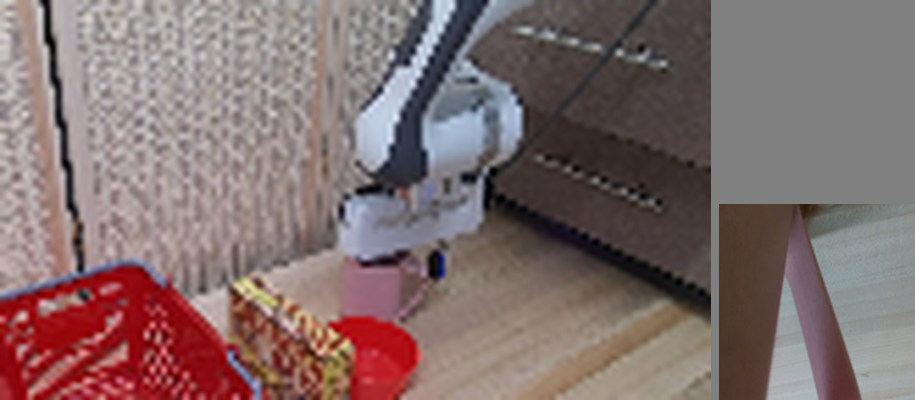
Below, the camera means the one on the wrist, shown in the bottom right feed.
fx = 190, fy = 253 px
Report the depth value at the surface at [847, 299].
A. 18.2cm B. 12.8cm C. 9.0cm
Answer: B. 12.8cm
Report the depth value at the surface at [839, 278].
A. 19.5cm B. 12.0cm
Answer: B. 12.0cm
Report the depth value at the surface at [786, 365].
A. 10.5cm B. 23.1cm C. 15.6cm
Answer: C. 15.6cm
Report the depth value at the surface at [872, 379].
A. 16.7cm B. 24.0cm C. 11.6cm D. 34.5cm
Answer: A. 16.7cm
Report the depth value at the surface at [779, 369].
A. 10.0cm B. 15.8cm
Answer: B. 15.8cm
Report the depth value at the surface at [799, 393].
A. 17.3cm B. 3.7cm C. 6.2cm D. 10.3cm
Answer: A. 17.3cm
